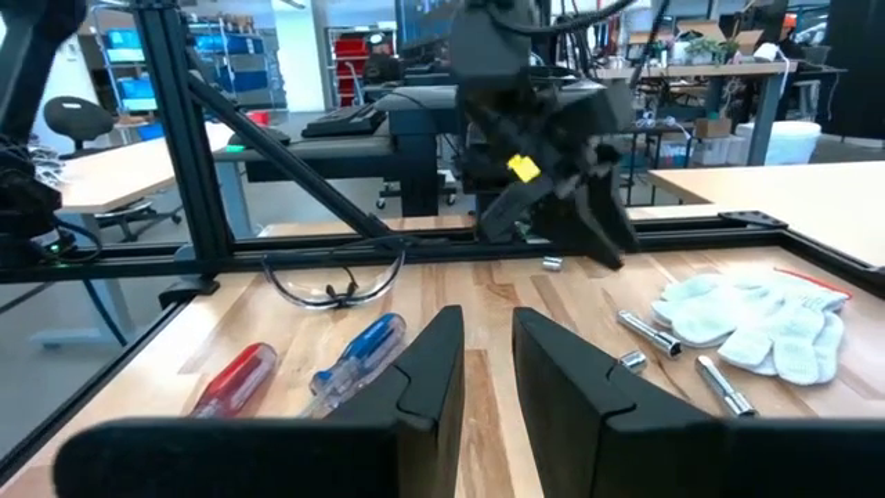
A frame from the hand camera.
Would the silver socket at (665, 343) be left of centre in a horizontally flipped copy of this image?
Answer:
yes
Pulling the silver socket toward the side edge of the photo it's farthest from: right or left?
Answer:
left
